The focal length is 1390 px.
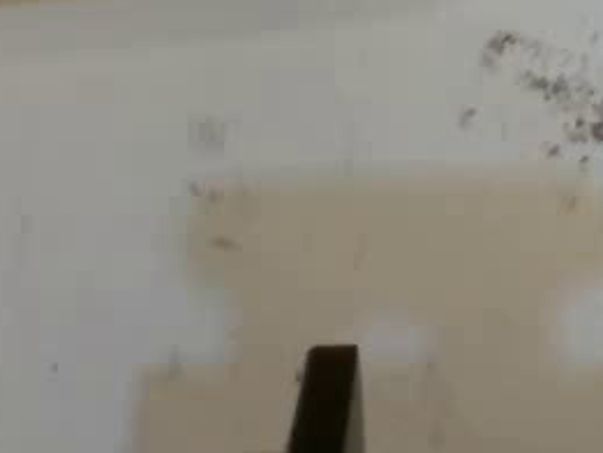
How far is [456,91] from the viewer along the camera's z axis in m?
0.319

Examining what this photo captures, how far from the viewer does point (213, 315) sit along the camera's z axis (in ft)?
1.095

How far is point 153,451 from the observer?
0.339 metres

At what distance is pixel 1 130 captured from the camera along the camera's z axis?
1.120ft

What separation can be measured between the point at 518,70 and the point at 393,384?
0.078 metres

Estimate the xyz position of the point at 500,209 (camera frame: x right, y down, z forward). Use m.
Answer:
(0.046, -0.004, 0.319)

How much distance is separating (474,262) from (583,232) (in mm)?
26

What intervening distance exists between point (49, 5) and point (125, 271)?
0.066 m

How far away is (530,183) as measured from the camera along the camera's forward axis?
317 millimetres

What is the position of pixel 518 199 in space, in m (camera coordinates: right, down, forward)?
(0.050, -0.006, 0.318)

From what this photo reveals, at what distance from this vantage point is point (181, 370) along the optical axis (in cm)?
33.6

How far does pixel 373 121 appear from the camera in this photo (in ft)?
1.061

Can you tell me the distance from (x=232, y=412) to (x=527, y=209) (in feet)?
0.278

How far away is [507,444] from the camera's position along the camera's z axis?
322 millimetres

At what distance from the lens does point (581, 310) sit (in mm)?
317

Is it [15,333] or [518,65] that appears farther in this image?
[15,333]

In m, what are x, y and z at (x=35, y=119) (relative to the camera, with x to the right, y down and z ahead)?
(-0.063, -0.026, 0.340)

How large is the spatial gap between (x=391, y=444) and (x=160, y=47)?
10.8 cm

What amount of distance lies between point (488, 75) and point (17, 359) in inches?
5.17
